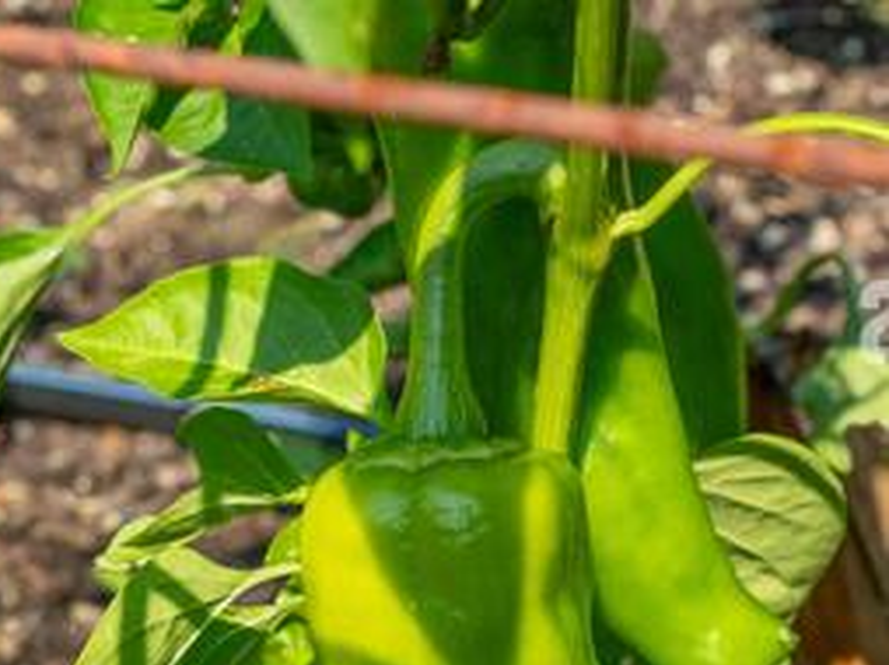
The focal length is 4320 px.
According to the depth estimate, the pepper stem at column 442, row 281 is 73.6 cm from the camera.
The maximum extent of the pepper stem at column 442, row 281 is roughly 5.3 cm.
